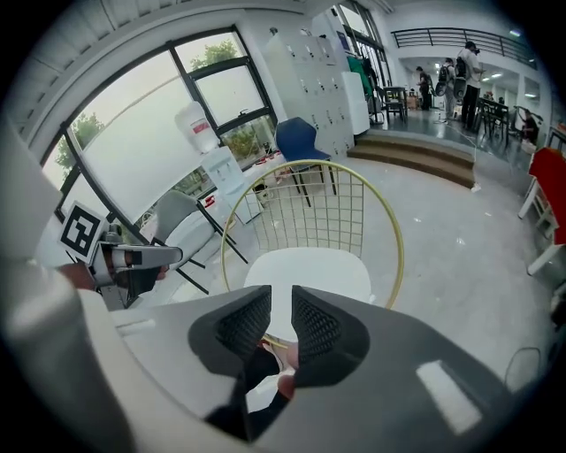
Question: Please compare pixel <376, 158> and pixel <213, 158> and say which is nearer to the camera.
Answer: pixel <213, 158>

Question: How far from the camera would you say pixel <383, 290> is? I need it in metres. Leave out the unit.
Answer: 0.61

Question: Which of pixel <302, 143> or pixel <348, 107> is the shorter distance from the camera?
Answer: pixel <302, 143>

Question: From the camera, how far is pixel <249, 205>? I need it in metres. Leave out the unit.
Answer: 1.45

Question: Distance of pixel <334, 221> from the lens? I need it in metres. Leave out the unit.
Answer: 1.13

Question: How far apart are pixel <376, 158> and pixel <348, 107> in real space, point to point? I need it in metres. Leave out the unit.
Answer: 0.87

Question: Taking depth into account, what's the distance between pixel <302, 143> and pixel <213, 158>? I need it in metres. Leave out the unit.
Answer: 0.89

